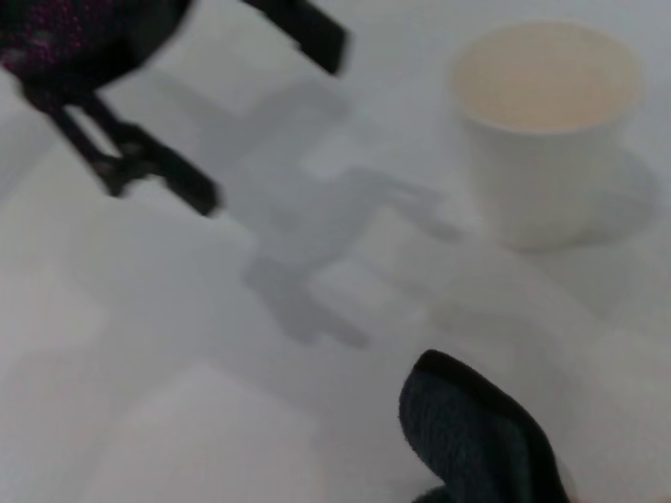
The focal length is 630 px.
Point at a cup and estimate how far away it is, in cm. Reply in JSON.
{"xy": [543, 89], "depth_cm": 28.0}
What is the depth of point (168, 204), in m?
0.365
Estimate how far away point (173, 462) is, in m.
0.271
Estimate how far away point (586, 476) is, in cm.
24.1
